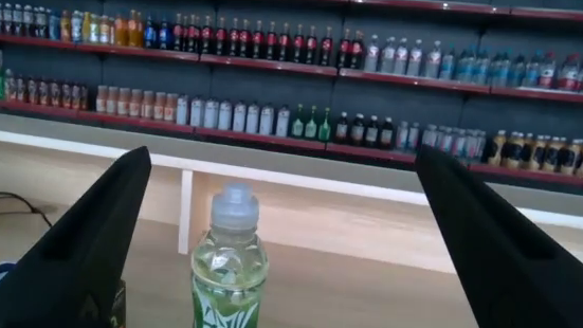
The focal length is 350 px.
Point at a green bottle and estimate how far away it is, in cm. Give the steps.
Position in the image: (228, 266)
Endpoints: (190, 263), (268, 263)
Apparent span = 268 - 190 = 78 px
Actual span ≈ 5.6 cm
Depth = focal length × actual span / apparent span = 350 × 5.6 / 78 = 25.1 cm
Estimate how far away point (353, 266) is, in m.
0.618
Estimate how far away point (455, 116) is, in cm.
204.9
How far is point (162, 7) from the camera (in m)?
2.178
